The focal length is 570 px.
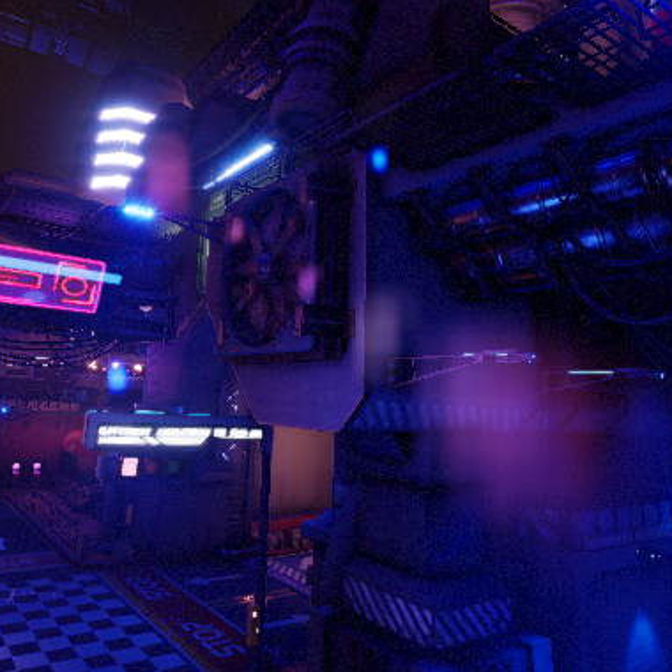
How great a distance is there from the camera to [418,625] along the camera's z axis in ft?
44.8

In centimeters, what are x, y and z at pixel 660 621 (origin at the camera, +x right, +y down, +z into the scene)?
(896, 781, 1868)

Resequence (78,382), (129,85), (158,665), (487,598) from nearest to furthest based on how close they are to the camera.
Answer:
(487,598) < (158,665) < (78,382) < (129,85)

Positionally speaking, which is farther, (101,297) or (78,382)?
(78,382)

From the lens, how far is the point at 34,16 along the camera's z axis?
68467 millimetres

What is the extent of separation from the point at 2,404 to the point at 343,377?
4284 centimetres

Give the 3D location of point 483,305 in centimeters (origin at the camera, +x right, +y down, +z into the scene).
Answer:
(349, -87, 1431)

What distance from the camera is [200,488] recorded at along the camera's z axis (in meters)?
30.3

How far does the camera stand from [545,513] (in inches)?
695

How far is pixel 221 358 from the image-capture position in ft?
47.8

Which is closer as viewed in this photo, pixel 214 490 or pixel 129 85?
pixel 214 490

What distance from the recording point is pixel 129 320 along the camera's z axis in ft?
97.4

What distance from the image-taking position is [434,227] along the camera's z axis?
11892mm

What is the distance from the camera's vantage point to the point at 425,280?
42.8ft

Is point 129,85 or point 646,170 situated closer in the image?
point 646,170

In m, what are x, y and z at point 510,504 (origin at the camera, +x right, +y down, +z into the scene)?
(4.86, 4.67, 18.00)

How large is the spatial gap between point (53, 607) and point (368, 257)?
19118 millimetres

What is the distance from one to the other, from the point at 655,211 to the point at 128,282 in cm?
2631

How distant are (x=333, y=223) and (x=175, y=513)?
22219 mm

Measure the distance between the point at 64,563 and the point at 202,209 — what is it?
18606 millimetres

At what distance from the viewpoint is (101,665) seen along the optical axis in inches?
702

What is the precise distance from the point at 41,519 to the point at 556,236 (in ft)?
113

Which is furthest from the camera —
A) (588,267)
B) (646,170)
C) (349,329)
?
(349,329)
